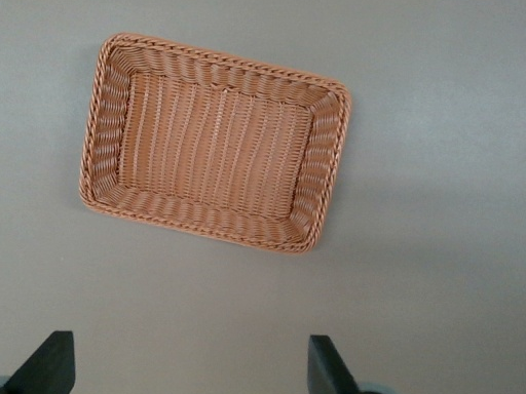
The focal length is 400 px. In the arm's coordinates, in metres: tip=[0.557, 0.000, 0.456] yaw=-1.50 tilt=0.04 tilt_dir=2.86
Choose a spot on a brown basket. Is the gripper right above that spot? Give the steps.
Brown basket: at (216, 57)
Where the gripper would land: (214, 210)
Offset right in the image ≈ 0.006 m
Offset up in the image ≈ 0.212 m
Image right, in the arm's axes = (cos(yaw), sin(yaw)) = (cos(-1.50), sin(-1.50)) = (0.071, -0.997)
Image up, in the arm's axes = (-sin(yaw), cos(yaw)) = (0.997, 0.071)
Move = offset right · image right + offset up · image up = 0.006 · (0.071, -0.997) + 0.212 · (0.997, 0.071) = (0.212, 0.009) m
Goal = tip + move = (0.557, 0.000) + (0.212, 0.009) = (0.769, 0.009) m
Distance to move = √(0.212² + 0.009²) = 0.212 m
Lined up (within 0.02 m)? 0.212 ≥ 0.02, so no
